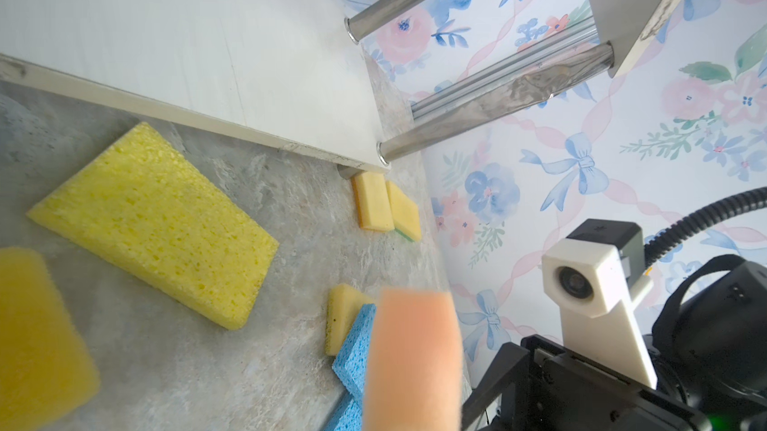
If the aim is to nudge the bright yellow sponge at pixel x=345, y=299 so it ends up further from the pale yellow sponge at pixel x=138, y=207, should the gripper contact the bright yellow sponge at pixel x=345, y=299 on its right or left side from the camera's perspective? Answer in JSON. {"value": "left"}
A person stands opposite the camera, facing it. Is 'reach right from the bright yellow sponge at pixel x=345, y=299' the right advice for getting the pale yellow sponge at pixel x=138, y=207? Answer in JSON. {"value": "yes"}
